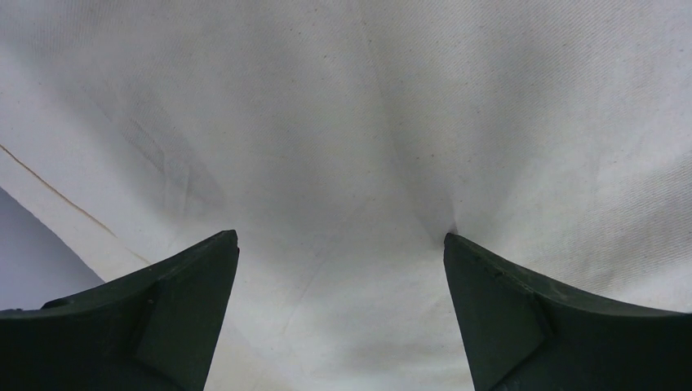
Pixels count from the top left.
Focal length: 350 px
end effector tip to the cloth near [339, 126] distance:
51 mm
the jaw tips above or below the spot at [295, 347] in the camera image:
above
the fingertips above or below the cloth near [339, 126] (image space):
below
